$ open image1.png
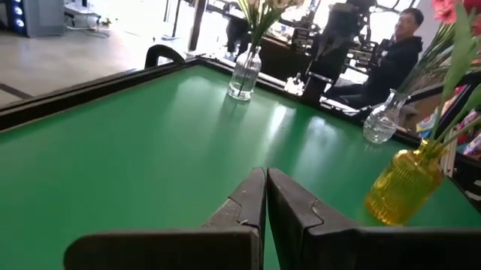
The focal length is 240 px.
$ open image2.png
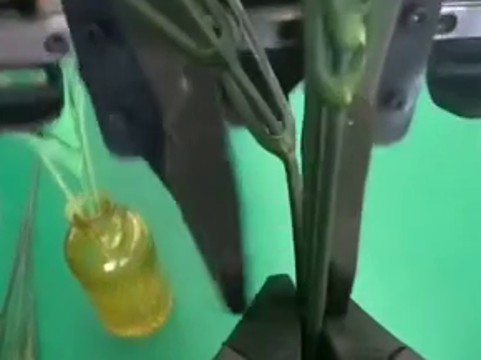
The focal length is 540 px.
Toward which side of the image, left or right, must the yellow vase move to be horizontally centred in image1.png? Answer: left
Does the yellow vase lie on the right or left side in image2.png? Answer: left
